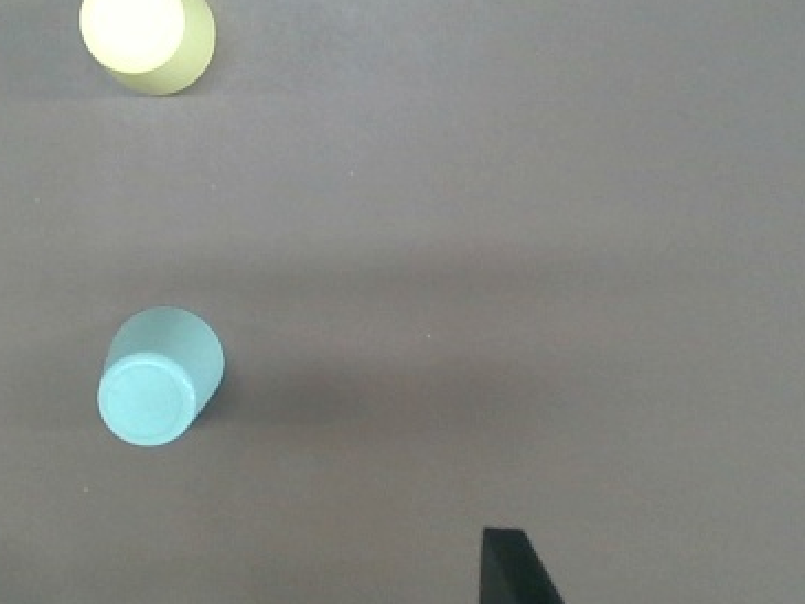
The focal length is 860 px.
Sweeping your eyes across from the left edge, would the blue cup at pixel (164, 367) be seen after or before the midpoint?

before

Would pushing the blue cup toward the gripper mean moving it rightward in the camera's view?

yes

